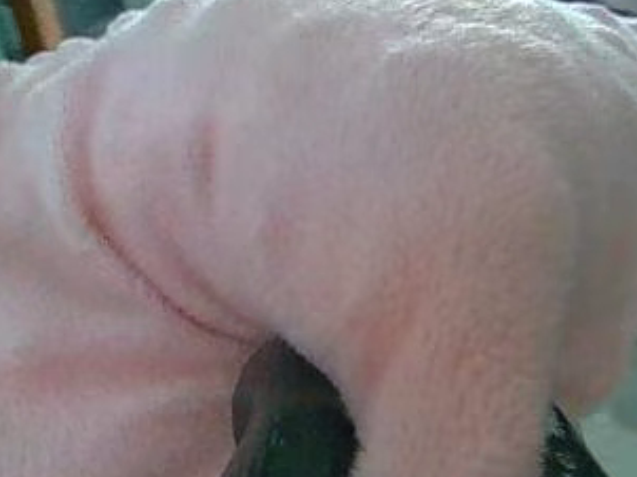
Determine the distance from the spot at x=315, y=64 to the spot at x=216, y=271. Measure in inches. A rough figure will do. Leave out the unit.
1
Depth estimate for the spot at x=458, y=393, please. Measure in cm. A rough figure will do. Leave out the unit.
6
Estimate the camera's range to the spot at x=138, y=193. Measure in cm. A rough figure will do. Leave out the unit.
11
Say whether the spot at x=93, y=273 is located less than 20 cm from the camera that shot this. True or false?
true
